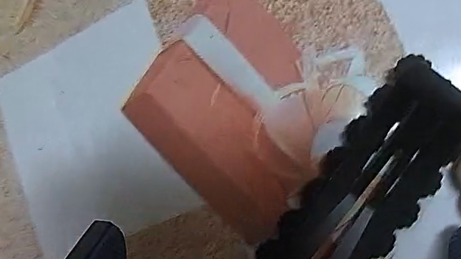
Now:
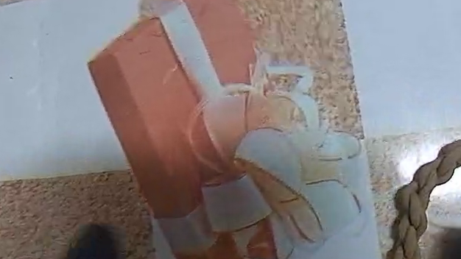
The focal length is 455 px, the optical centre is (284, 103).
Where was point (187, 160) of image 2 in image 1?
[263, 177]
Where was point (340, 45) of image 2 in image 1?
[379, 16]
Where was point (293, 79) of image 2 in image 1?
[344, 63]
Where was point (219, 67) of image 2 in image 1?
[265, 72]
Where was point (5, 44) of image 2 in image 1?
[20, 115]
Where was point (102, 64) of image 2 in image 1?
[138, 105]
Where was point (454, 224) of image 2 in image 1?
out of view
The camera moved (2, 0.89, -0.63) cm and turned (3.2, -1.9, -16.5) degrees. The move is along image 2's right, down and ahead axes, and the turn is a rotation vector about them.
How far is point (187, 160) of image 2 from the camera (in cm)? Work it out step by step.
Same point in image 1: (263, 177)
Lens distortion: small
Corrected for the turn = (263, 177) rotated by (-3.2, 1.9, 16.5) degrees = (254, 196)
Shift in x = 254 − 187 = 67 px
Pixels from centre = 254 − 284 = -30 px
Depth = (focal length × move right − pixels from centre × move ahead) ÷ shift = (455 × 2 − (-30) × (-0.63)) ÷ 67 = (910 − 18.9) ÷ 67 = 891.1 ÷ 67 = 13.3 cm
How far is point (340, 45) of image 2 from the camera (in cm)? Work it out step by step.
Same point in image 1: (379, 16)
Lens distortion: small
Corrected for the turn = (379, 16) rotated by (-3.2, 1.9, 16.5) degrees = (411, 74)
Shift in x = 411 − 340 = 71 px
Pixels from centre = 411 − 284 = 127 px
Depth = (focal length × move right − pixels from centre × move ahead) ÷ shift = (455 × 2 − 127 × (-0.63)) ÷ 71 = (910 − (-80.01)) ÷ 71 = 990.01 ÷ 71 = 13.9 cm
